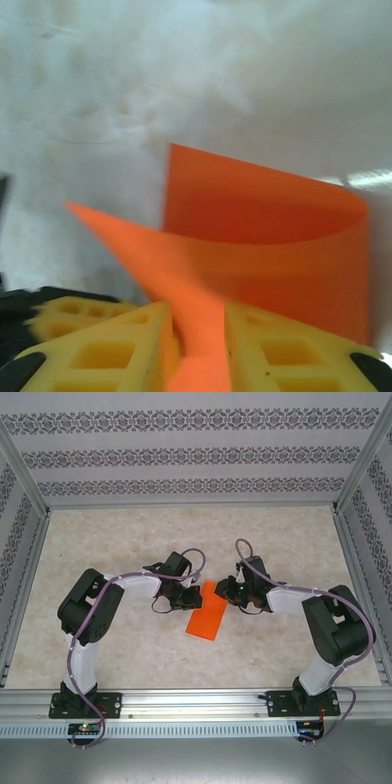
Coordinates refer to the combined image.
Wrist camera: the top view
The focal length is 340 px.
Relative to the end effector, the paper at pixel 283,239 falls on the right.
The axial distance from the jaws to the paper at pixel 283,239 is 2.6 cm.
